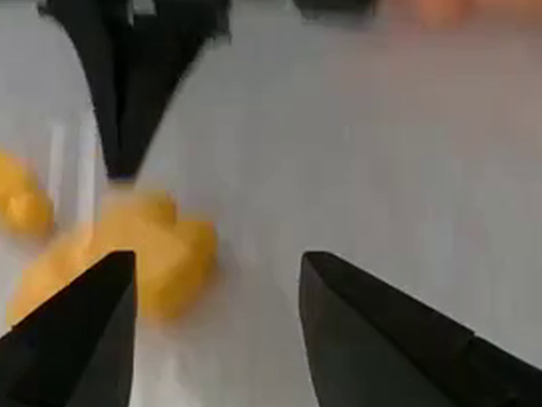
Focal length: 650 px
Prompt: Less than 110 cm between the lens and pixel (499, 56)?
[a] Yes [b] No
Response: [a] Yes

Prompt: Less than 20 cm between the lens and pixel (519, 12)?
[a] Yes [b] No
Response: [b] No

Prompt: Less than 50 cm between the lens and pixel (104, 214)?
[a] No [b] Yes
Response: [b] Yes

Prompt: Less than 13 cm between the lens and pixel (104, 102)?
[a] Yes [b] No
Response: [b] No

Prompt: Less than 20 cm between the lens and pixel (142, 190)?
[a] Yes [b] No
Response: [b] No

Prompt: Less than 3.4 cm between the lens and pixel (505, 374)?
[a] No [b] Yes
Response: [a] No

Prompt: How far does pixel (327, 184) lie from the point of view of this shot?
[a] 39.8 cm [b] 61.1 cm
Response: [a] 39.8 cm

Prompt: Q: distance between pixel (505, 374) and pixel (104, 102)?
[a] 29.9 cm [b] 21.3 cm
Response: [b] 21.3 cm

